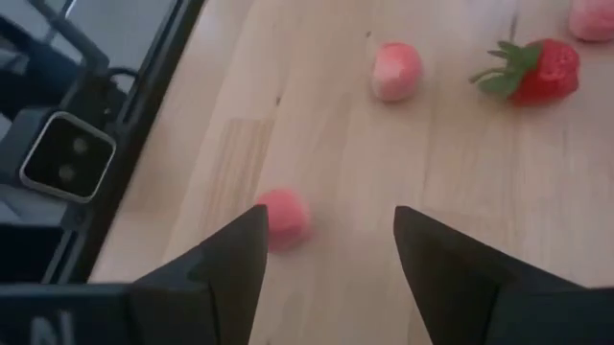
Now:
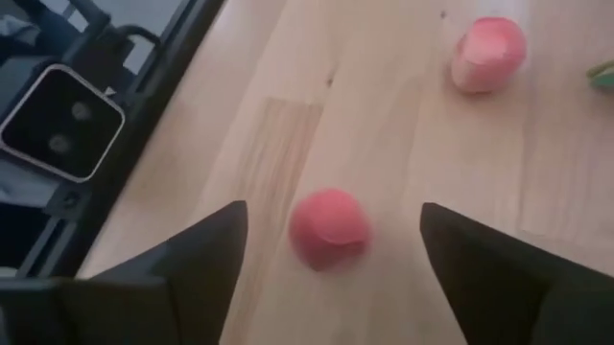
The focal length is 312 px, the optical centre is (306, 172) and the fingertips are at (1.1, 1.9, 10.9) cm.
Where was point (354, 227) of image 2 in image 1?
[297, 218]
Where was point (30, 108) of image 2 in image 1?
[41, 149]
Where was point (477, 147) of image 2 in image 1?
[393, 145]
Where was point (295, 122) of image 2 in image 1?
[252, 137]
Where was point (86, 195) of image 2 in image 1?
[91, 210]
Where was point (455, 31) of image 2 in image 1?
[375, 49]
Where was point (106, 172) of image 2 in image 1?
[105, 189]
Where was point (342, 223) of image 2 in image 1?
[287, 215]
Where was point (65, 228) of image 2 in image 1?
[78, 237]
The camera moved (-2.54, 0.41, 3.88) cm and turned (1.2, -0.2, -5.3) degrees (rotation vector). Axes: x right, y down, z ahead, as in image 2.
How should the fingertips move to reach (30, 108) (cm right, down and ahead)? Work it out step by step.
In image 1: (41, 149)
Lens distortion: small
Without the rotation = (41, 149) rotated by (-1.2, 0.2, 5.3) degrees = (46, 131)
Disparity in y = 131 - 108 = 23 px
Pixels from centre = 131 - 172 = -41 px
Depth = (focal length * move down - pixels from centre * move ahead) / disparity = (312 * 0.41 - (-41) * 3.88) / 23 = (127.92 - (-159.08)) / 23 = 287 / 23 = 12.5 cm
Right of the camera = (x - centre x) * depth / focal length = (30 - 306) * 12.5 / 312 = -11.1 cm
Down from the camera = (y - centre y) * depth / focal length = (108 - 172) * 12.5 / 312 = -2.6 cm
From the fingertips = (right, down, depth) - fingertips = (-11.1, -2.6, 12.5) - (1.1, 1.9, 10.9) = (-12.2, -4.5, 1.6) cm
Between the fingers? no
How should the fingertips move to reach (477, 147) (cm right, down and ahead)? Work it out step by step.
In image 1: (393, 145)
Lens distortion: small
Without the rotation = (393, 145) rotated by (-1.2, 0.2, 5.3) degrees = (396, 160)
Disparity in x = 396 - 477 = -81 px
Pixels from centre = 396 - 306 = 90 px
Depth = (focal length * move right - pixels from centre * move ahead) / disparity = (312 * (-2.54) - 90 * 3.88) / (-81) = (-792.48 - 349.2) / (-81) = -1141.68 / (-81) = 14.1 cm
Right of the camera = (x - centre x) * depth / focal length = (477 - 306) * 14.1 / 312 = 7.7 cm
Down from the camera = (y - centre y) * depth / focal length = (147 - 172) * 14.1 / 312 = -1.1 cm
From the fingertips = (right, down, depth) - fingertips = (7.7, -1.1, 14.1) - (1.1, 1.9, 10.9) = (6.6, -3.0, 3.2) cm
Between the fingers? no
